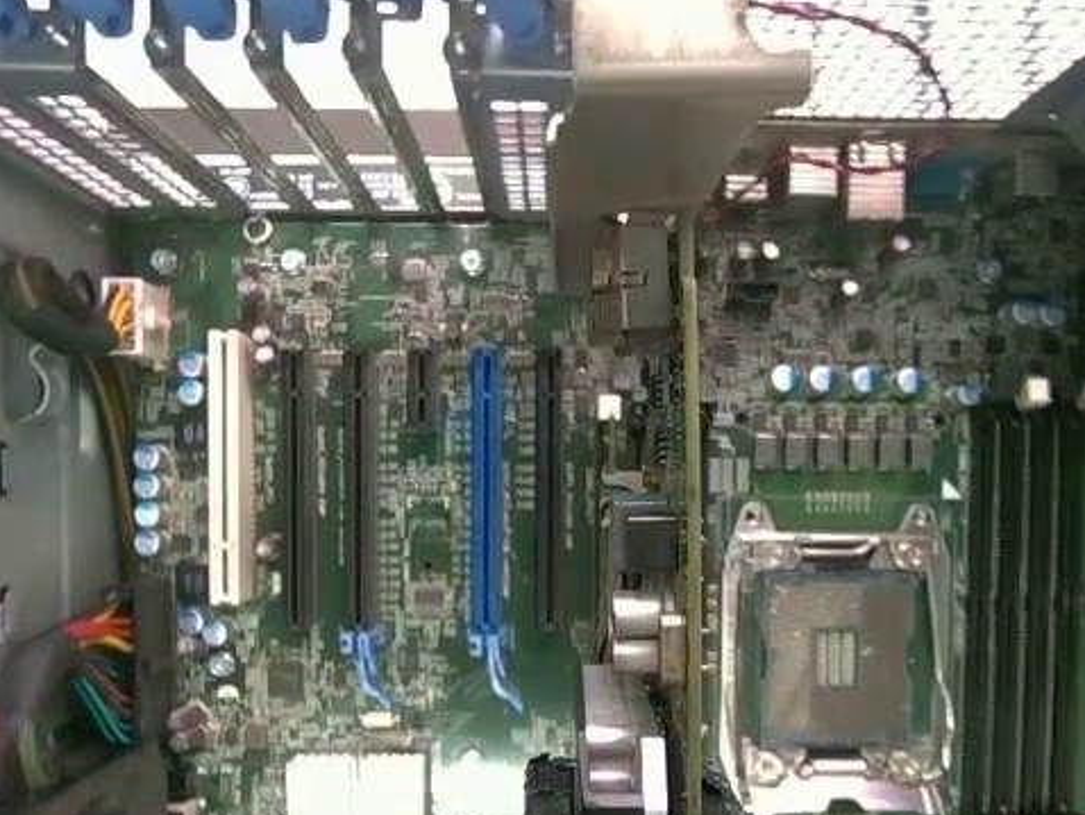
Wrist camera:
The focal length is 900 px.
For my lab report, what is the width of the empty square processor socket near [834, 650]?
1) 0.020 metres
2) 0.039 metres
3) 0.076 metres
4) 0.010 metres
3)
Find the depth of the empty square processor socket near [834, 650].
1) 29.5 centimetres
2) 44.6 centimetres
1)
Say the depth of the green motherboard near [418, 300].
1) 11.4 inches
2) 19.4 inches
1)
